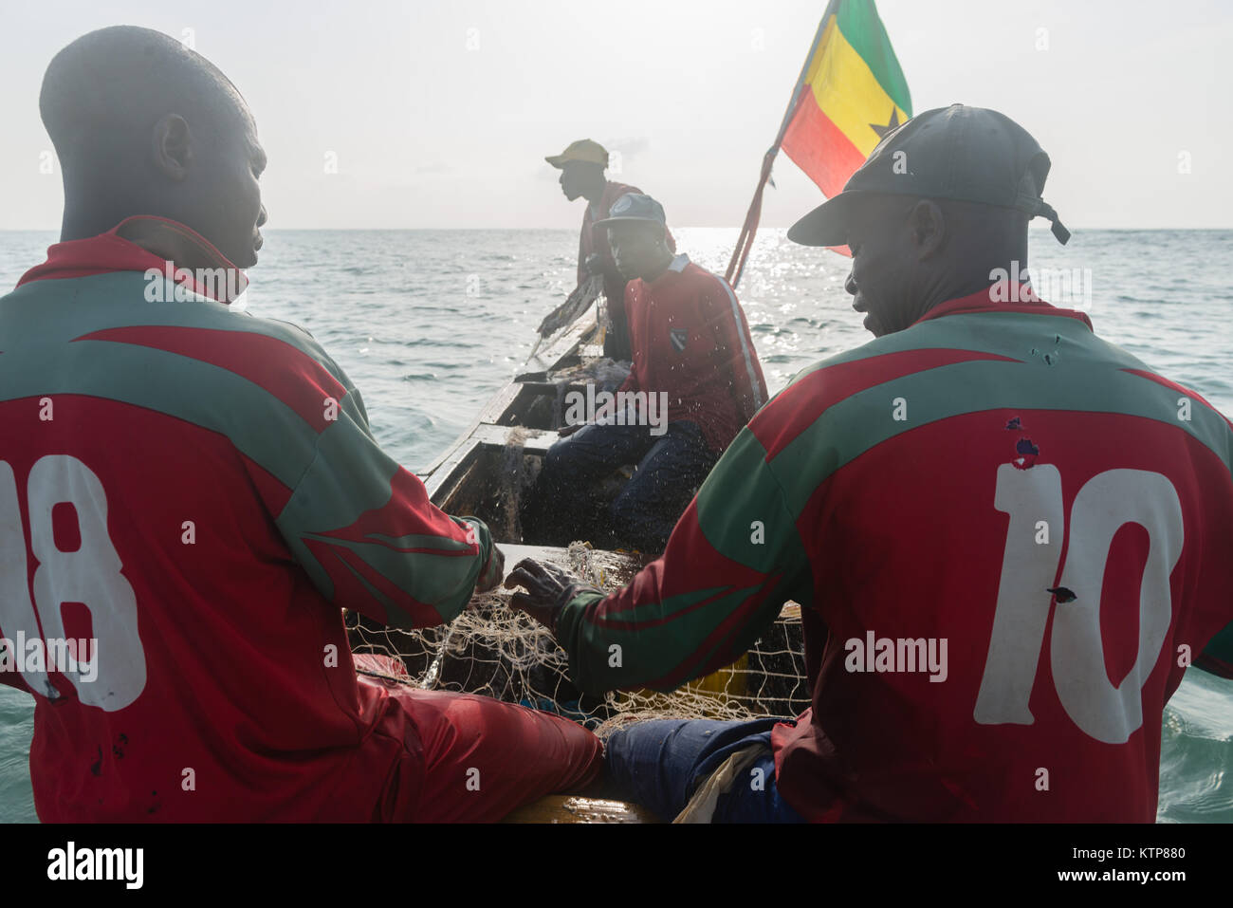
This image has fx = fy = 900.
The distance from the camera to the man wearing dark cap at (654,395) exceeds that to the fishing net at (543,665) by 78.6 cm.
The photo places the dark blue baseball cap at (944,171) at a depth of 95.6 cm.
The man wearing yellow cap at (591,239) lies at roughly 383.1 cm from the camera.
The segment joining the surface at (1038,713) and the dark blue baseball cap at (944,171) has a length of 55.9 cm.
The camera is separated from the surface at (923,598) by 85.1 cm.
